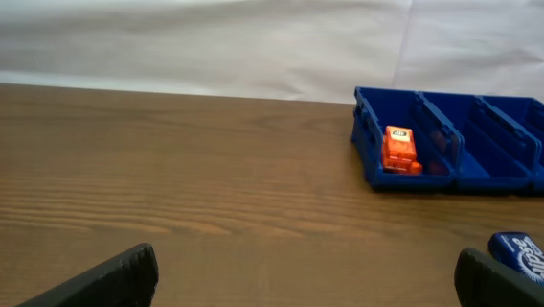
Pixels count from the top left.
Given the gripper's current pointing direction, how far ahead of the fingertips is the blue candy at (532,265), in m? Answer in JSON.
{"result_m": 0.149}
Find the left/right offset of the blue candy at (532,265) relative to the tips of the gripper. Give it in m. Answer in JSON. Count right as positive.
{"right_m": 0.205}
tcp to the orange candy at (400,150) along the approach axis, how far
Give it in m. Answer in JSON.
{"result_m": 0.300}
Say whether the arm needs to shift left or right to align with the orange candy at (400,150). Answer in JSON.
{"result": "right"}
